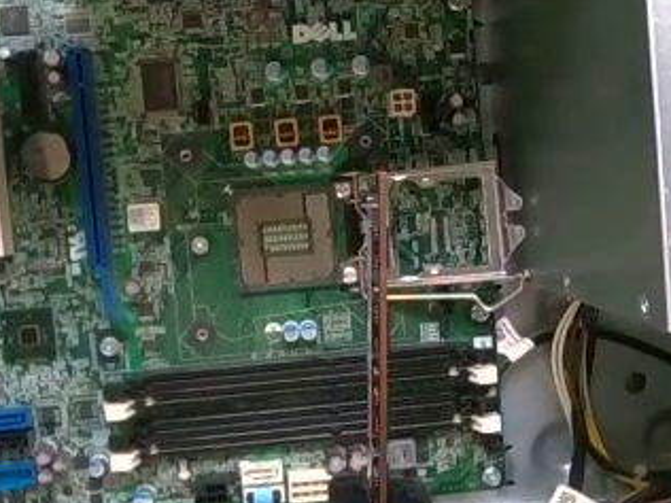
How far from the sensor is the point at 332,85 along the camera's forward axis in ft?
1.139

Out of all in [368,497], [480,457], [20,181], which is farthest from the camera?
[480,457]

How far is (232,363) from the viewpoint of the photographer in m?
0.352

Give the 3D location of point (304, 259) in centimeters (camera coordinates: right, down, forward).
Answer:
(-1.3, 0.3, 35.0)

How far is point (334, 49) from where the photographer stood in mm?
346

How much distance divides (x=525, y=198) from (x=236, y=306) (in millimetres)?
126

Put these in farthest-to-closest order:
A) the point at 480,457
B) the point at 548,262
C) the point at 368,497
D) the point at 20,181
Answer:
the point at 480,457 → the point at 20,181 → the point at 548,262 → the point at 368,497

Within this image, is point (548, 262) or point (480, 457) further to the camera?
point (480, 457)

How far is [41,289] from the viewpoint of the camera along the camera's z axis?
34.5 cm

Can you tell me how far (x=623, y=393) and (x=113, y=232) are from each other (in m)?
0.234

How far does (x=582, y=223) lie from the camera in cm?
27.2

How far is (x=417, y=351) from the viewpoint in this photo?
0.353 m

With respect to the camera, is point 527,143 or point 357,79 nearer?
point 527,143

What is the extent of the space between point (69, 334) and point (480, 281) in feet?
0.560

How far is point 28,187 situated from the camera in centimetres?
34.1

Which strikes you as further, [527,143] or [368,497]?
[527,143]

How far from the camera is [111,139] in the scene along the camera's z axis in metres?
0.342

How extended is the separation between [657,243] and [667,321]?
0.068 feet

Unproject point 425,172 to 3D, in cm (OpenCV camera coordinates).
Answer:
(3.6, -3.1, 33.6)

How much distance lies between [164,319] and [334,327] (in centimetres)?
7.1

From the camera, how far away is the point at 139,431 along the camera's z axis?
339mm

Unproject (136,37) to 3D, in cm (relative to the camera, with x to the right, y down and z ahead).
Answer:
(-8.1, -8.8, 34.1)

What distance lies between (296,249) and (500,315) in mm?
95
